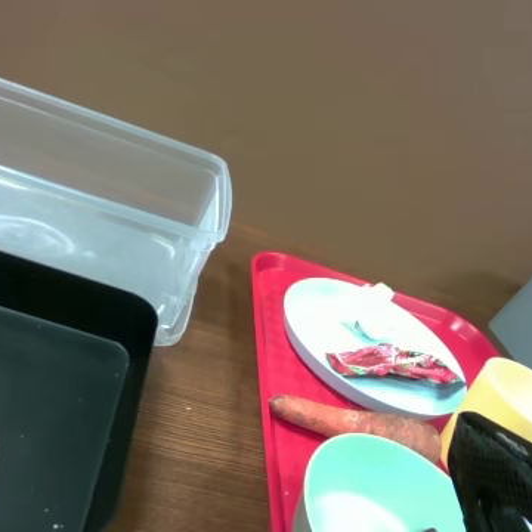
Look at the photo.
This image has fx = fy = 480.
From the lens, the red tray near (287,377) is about 15.4 inches away.
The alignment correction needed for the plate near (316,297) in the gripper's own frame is 4.0 inches to the right and 7.0 inches down.
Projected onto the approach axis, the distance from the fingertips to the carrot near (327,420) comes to 7.3 inches.
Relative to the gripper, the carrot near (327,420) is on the right.
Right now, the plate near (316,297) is 16.5 inches from the gripper tips.
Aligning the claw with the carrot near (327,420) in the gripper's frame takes 3.0 inches to the right and 6.9 inches down.
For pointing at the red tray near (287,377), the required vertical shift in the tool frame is down.
